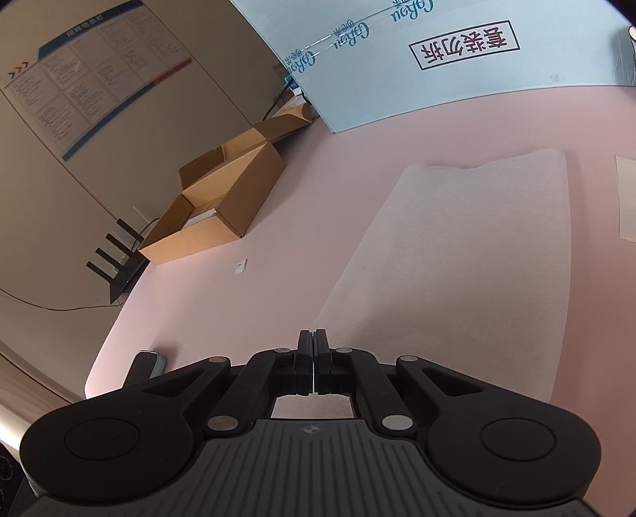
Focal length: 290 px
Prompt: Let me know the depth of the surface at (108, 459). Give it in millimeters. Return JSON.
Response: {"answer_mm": 36}

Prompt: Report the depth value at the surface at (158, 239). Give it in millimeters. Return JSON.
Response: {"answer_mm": 517}

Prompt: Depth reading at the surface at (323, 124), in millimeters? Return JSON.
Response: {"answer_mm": 480}

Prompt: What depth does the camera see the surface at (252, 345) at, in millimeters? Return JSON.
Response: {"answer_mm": 226}

